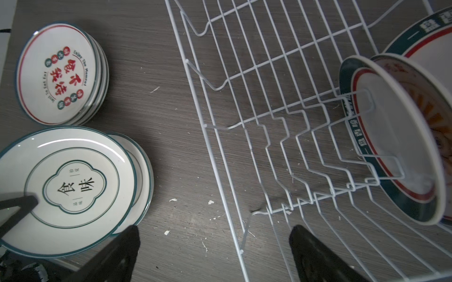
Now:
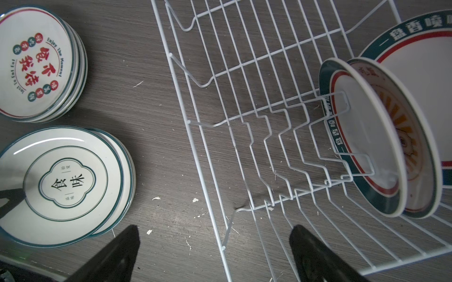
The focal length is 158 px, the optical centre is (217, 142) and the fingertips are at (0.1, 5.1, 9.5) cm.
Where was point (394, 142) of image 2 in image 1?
[428, 142]
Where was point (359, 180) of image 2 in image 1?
[387, 184]
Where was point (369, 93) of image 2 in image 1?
[398, 92]
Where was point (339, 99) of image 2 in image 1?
[362, 98]
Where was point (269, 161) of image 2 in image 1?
[286, 163]
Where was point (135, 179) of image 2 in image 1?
[153, 181]
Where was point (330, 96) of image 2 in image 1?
[352, 95]
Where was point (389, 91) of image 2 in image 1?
[420, 88]
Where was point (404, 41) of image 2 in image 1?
[436, 33]
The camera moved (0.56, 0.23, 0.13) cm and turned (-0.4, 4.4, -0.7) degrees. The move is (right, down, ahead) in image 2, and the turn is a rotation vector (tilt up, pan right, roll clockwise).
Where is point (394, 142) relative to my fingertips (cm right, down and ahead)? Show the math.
In image 1: (428, 142)
Lens distortion: small
Without the rotation = (428, 142) rotated by (0.4, -4.4, 0.7) degrees = (397, 143)
Parallax in x = 397 - 394 = 3 px, too small to triangulate
Estimated depth ≈ 12.3 cm
Right of the camera = (x - centre x) · depth / focal length = (394 - 217) · 12.3 / 158 = 13.8 cm
Down from the camera = (y - centre y) · depth / focal length = (142 - 142) · 12.3 / 158 = 0.0 cm
Offset = (right, down, depth) - fingertips = (13.8, 0.0, 12.3) - (0.1, 5.1, 9.5) = (13.7, -5.1, 2.8) cm
If I closed now, would that point be between the fingertips? no
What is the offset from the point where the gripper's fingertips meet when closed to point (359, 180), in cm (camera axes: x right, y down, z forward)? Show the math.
In image 1: (387, 184)
Lens distortion: small
Without the rotation = (387, 184) rotated by (0.4, -4.4, 0.7) degrees = (362, 182)
Parallax in x = 362 - 359 = 3 px, too small to triangulate
Estimated depth ≈ 22.1 cm
Right of the camera ≈ 19.9 cm
Down from the camera ≈ 5.0 cm
Offset = (right, down, depth) - fingertips = (19.9, 5.0, 22.1) - (0.1, 5.1, 9.5) = (19.8, -0.1, 12.6) cm
If I closed now, would that point be between the fingertips? no
